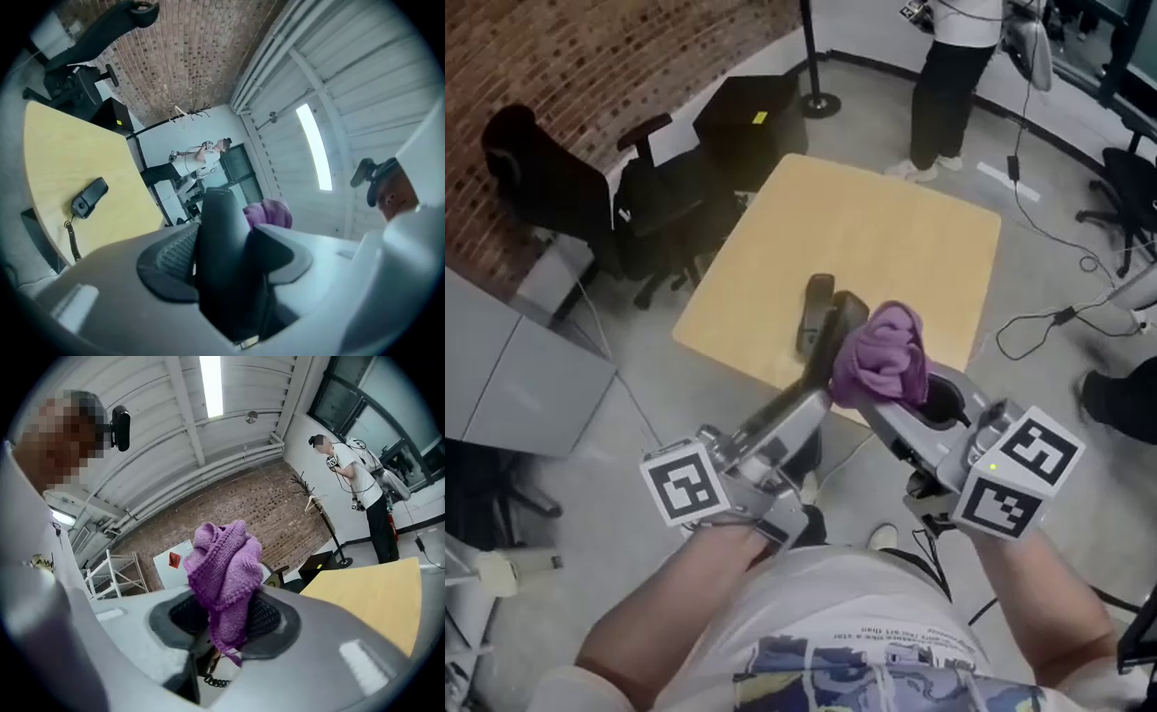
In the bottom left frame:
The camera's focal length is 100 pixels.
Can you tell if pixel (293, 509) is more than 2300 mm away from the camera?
No

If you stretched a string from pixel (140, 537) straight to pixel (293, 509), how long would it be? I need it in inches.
121.3 in

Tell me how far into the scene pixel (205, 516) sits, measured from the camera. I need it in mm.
1816 mm

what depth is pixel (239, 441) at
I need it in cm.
164.8 cm

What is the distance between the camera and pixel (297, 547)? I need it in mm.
1651 mm

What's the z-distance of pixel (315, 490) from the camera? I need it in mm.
1773 mm

